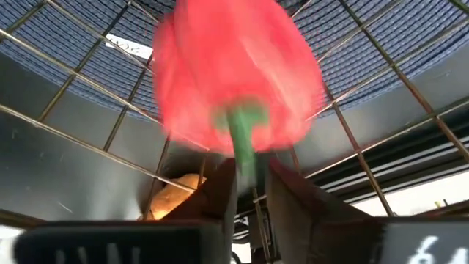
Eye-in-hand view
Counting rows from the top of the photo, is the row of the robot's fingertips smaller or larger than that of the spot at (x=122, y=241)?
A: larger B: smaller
B: smaller
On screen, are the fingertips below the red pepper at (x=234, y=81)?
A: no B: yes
B: yes
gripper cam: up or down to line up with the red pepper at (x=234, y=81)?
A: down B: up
B: up
